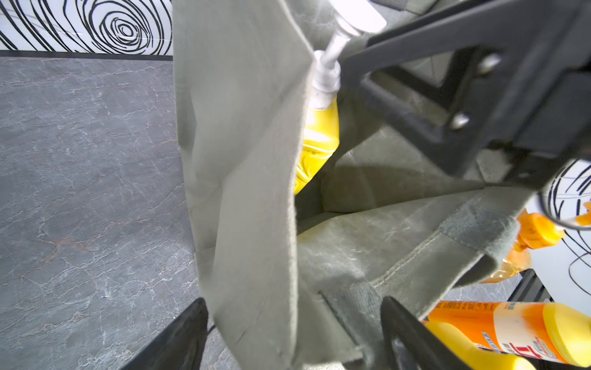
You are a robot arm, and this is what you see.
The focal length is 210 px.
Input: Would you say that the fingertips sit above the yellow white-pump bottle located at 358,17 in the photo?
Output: no
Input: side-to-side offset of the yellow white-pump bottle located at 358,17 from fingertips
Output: 35 millimeters to the right
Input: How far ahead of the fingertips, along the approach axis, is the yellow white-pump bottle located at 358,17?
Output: approximately 75 millimeters
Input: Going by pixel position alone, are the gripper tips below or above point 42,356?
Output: above
